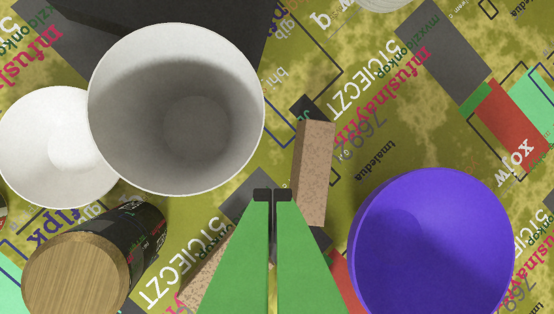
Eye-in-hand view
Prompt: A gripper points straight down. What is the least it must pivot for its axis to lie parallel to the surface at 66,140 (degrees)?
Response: 90 deg.

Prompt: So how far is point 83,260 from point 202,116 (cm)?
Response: 16.8 centimetres.

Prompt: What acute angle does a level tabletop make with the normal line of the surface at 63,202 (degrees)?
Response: 41 deg.

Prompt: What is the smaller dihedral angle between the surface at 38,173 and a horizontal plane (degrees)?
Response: 42 deg.

